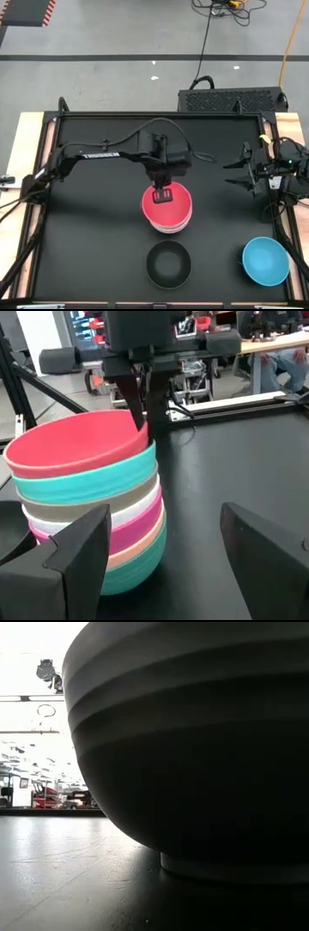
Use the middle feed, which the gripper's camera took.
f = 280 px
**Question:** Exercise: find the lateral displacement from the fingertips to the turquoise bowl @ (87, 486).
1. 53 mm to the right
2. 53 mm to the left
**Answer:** 2

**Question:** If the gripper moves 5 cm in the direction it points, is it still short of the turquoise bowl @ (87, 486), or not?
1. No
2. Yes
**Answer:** 2

